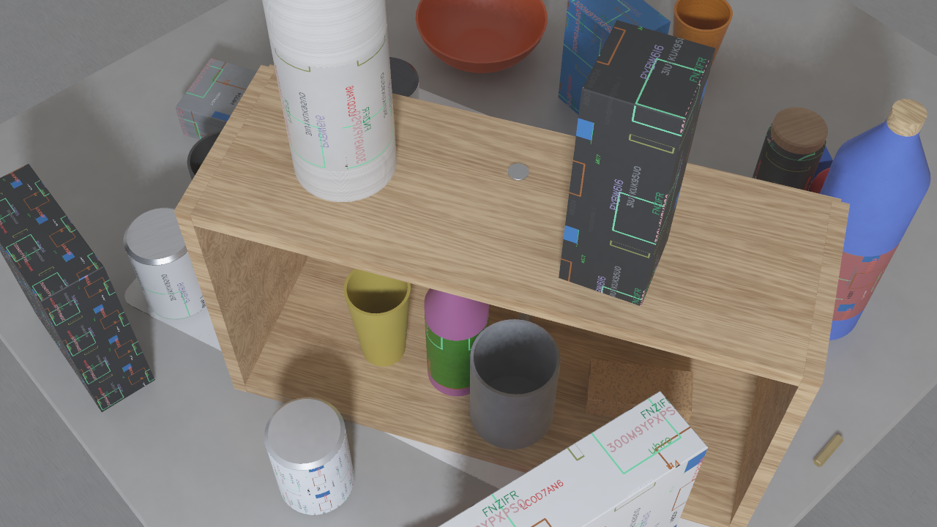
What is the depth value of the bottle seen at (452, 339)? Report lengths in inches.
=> 41.7 inches.
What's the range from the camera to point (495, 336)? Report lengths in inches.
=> 42.8 inches.
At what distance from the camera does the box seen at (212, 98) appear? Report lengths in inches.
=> 52.9 inches.
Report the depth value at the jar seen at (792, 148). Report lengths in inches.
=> 47.1 inches.
